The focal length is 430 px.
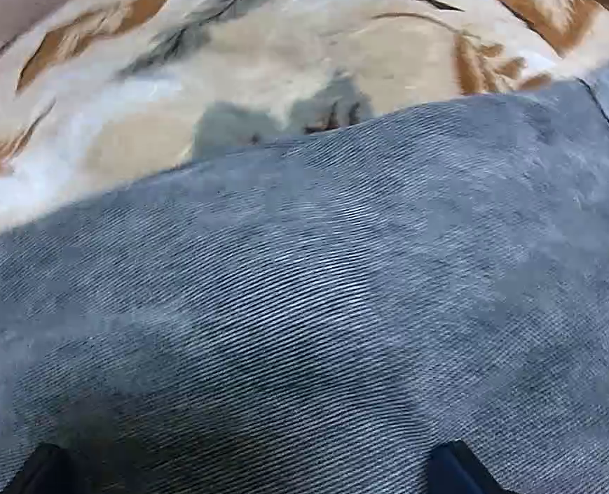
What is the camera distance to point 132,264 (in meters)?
0.126

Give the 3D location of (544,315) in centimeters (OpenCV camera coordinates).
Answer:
(7.4, 1.8, 11.7)

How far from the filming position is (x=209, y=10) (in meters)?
0.271

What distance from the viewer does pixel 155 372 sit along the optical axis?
0.344ft

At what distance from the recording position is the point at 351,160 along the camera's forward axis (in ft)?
0.485

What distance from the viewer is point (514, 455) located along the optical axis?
94 millimetres

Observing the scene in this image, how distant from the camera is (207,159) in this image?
0.151 meters

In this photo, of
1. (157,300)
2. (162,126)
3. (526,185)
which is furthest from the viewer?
(162,126)

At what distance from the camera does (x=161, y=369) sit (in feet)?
0.346

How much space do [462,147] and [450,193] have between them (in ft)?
0.081

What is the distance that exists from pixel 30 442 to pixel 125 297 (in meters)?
0.052

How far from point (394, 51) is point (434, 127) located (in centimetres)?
5.4

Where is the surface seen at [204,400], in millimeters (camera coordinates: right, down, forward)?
(-25, 38, 101)

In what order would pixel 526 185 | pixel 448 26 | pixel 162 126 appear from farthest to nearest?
pixel 448 26 > pixel 162 126 > pixel 526 185

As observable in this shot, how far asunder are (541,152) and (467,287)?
7.7 centimetres

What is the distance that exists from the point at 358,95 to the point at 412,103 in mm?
24

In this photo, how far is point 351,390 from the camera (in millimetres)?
103

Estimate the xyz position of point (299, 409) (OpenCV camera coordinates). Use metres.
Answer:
(-0.001, 0.039, 0.100)

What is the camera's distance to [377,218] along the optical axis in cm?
13.3

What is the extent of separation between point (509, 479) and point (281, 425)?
2.46 inches

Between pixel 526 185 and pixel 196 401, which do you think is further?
pixel 526 185

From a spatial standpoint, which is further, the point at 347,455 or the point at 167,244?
the point at 167,244

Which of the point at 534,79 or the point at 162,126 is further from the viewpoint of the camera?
the point at 534,79
